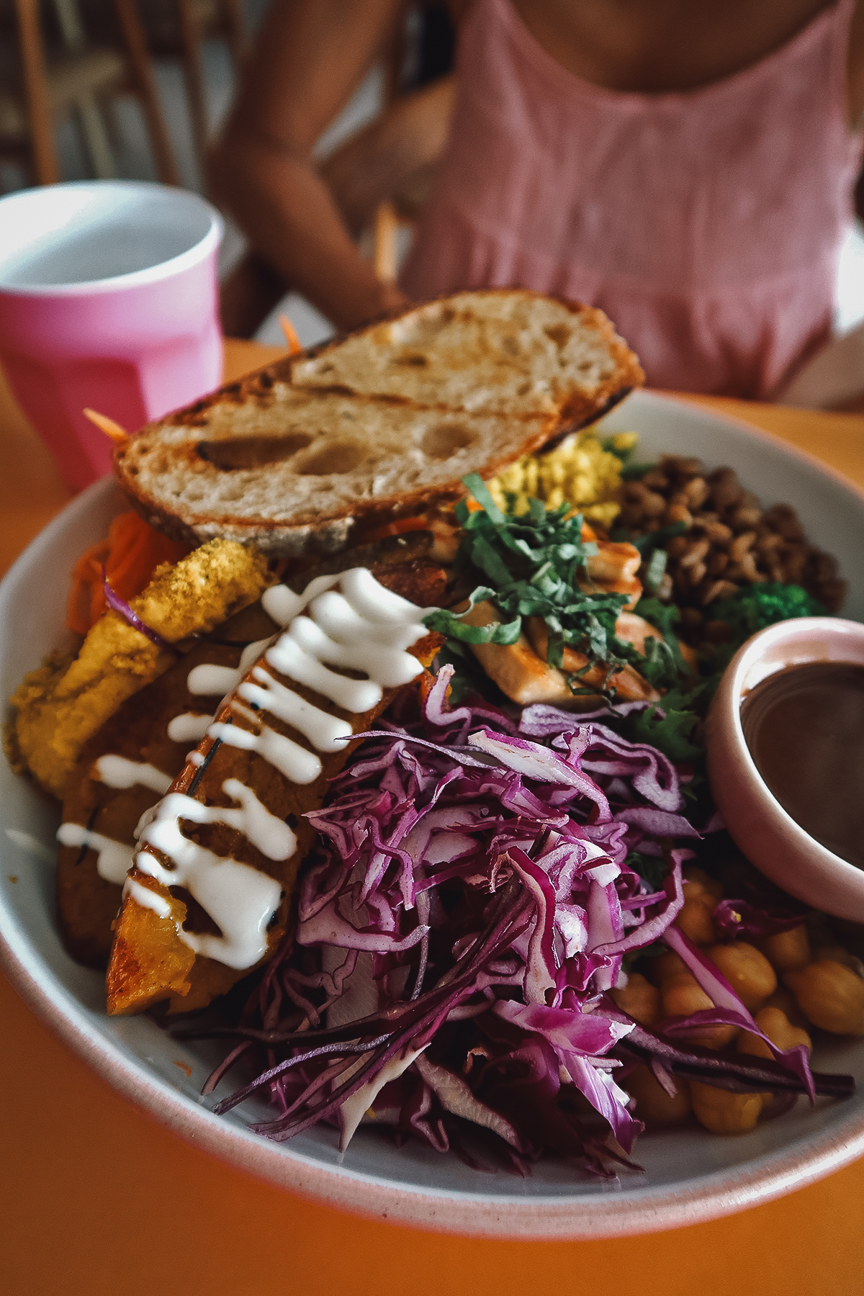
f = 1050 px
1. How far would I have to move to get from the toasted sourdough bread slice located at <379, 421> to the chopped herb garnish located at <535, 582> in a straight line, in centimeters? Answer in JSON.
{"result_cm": 8.5}
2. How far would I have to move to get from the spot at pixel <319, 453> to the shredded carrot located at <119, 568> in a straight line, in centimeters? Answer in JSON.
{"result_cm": 6.8}
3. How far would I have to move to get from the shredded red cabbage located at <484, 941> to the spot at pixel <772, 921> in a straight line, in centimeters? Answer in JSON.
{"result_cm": 7.4}
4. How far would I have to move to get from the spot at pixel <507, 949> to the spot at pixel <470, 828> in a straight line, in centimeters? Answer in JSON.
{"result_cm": 2.7}
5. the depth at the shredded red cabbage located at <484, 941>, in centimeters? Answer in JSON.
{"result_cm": 21.9}
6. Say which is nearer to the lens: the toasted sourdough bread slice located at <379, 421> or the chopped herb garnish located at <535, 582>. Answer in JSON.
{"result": "chopped herb garnish"}
